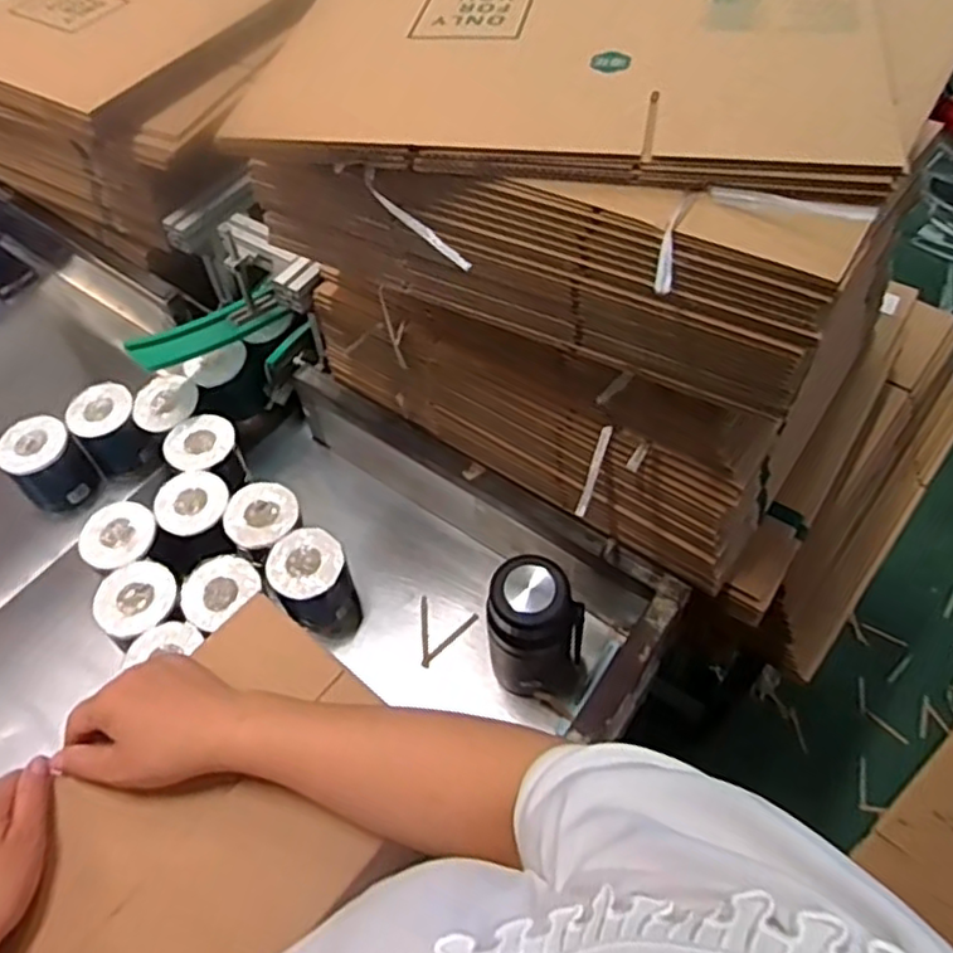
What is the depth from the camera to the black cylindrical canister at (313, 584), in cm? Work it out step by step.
Opposite edges: (298, 527), (335, 641)
Actual span parallel to the image plane ≈ 15.6 cm
Apparent span = √((335 − 298)² + (641 − 527)²) = 120 px
Focal length ≈ 790 px
Distance from the camera = focal length × actual span / apparent span = 790 × 15.6 / 120 = 102.7 cm
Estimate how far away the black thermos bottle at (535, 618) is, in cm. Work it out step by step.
Opposite edges: (533, 554), (533, 697)
Actual span parallel to the image plane ≈ 16.6 cm
Apparent span = 697 − 554 = 143 px
Distance from the camera = focal length × actual span / apparent span = 790 × 16.6 / 143 = 91.7 cm
